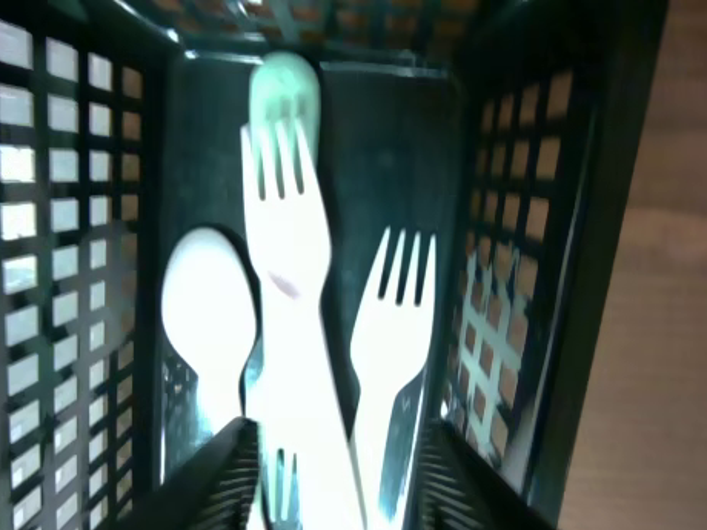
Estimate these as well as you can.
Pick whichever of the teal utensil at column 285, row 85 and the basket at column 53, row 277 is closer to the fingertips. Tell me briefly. the basket
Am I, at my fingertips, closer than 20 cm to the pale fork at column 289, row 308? Yes
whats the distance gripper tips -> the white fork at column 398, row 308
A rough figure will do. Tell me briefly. About 8 cm straight-line.
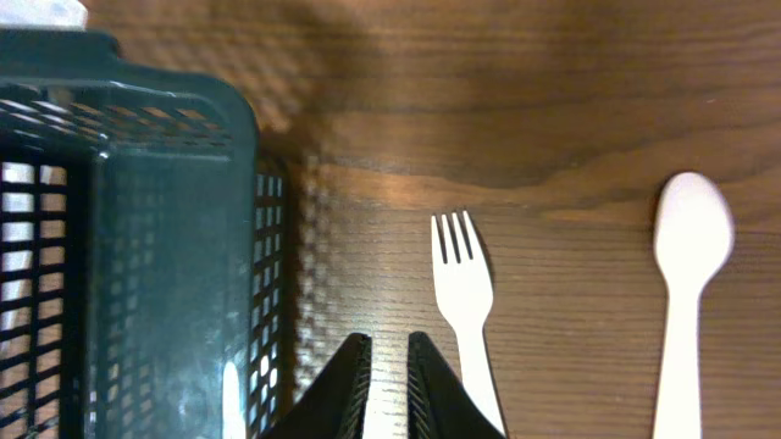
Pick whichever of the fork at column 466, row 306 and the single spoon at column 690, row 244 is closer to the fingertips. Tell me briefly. the fork
